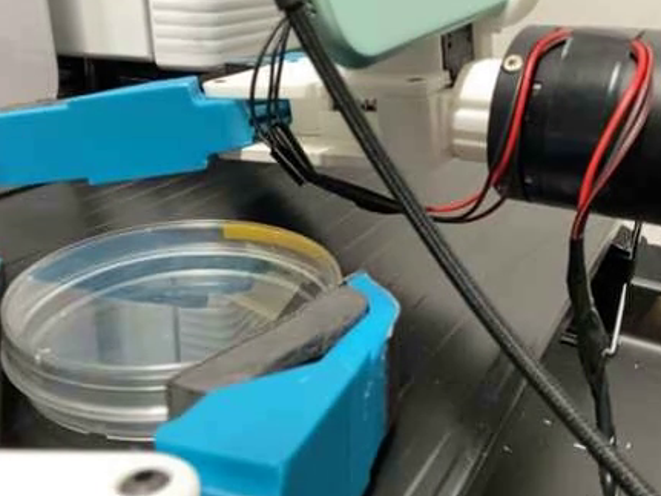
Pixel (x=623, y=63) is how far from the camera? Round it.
Roughly 0.19 m.
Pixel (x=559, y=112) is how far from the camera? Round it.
Roughly 0.20 m.
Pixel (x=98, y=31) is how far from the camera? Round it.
Roughly 0.47 m.
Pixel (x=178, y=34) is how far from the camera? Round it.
Roughly 0.46 m.
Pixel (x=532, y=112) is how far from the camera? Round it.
Roughly 0.20 m.
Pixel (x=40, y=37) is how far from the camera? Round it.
Roughly 0.45 m.
